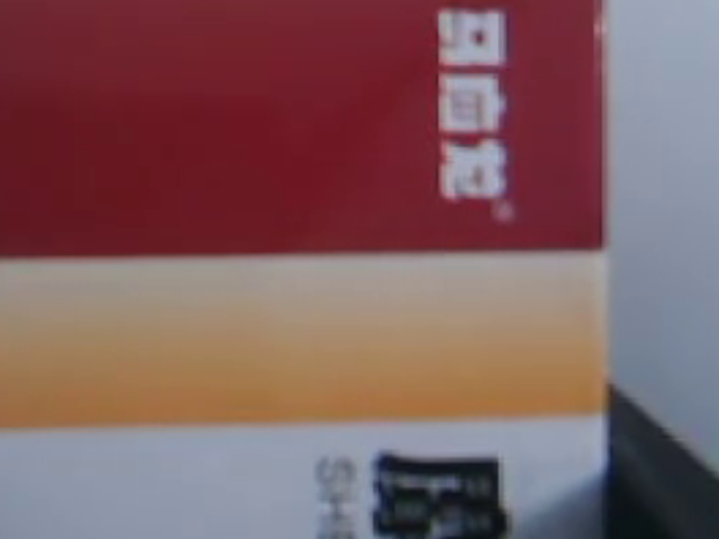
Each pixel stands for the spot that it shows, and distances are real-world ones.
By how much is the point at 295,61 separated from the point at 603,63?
23 mm

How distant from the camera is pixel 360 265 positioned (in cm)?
9.9

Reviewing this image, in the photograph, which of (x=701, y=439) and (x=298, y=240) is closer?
(x=298, y=240)

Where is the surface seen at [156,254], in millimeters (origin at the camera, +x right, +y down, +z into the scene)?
(-15, -1, 97)

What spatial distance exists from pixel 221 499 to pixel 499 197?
30 millimetres

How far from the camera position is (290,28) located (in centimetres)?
9.7

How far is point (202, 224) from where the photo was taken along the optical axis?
9.7cm

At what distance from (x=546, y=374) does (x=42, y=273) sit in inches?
1.48

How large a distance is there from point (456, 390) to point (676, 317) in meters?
0.167

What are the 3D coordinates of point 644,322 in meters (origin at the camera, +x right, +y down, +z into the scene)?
(0.052, 0.009, 0.258)

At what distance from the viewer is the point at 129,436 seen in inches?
3.85

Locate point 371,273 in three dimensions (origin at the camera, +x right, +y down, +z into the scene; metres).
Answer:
(0.001, 0.000, 0.099)

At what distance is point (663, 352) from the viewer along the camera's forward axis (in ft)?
0.855

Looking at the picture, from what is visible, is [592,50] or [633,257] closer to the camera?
[592,50]

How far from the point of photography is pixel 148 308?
9.7 cm

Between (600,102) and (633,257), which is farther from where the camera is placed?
(633,257)

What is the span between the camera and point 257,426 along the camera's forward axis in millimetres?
99

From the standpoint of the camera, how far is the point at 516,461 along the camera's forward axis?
4.04 inches

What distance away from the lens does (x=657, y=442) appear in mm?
107
